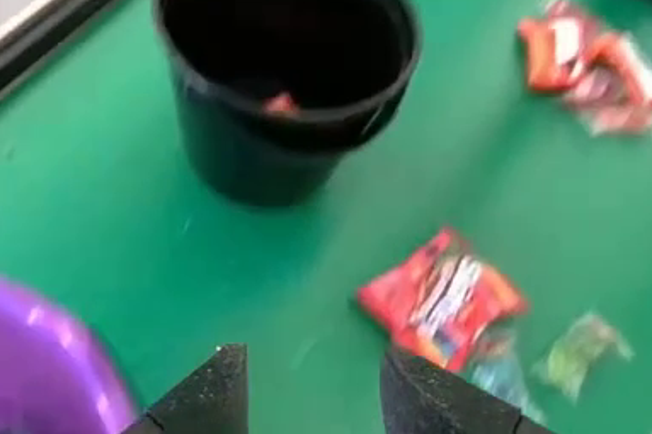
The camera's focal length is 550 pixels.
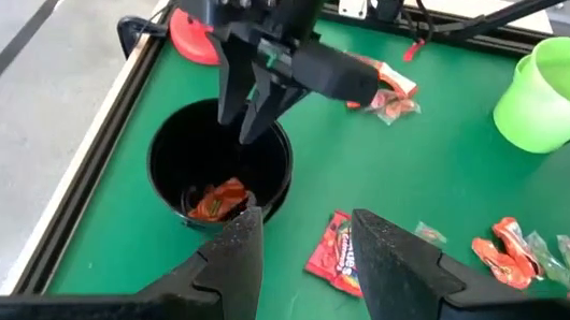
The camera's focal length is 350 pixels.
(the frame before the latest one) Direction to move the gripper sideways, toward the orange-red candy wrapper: right.
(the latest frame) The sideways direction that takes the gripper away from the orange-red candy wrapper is left.
